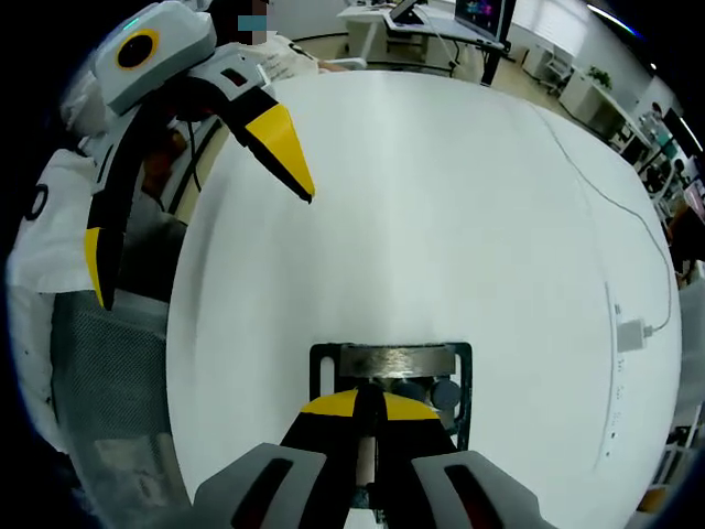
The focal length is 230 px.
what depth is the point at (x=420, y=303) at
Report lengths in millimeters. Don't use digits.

one hundred ninety-eight millimetres

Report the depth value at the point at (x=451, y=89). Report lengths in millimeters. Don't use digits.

three hundred seven millimetres

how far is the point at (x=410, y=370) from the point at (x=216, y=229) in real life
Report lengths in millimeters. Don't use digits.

two hundred forty-five millimetres

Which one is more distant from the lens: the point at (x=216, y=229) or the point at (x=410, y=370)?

the point at (x=216, y=229)

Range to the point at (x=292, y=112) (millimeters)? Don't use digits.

two hundred eighty-six millimetres

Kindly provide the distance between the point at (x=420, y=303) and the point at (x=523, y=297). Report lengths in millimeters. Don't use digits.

one hundred thirteen millimetres

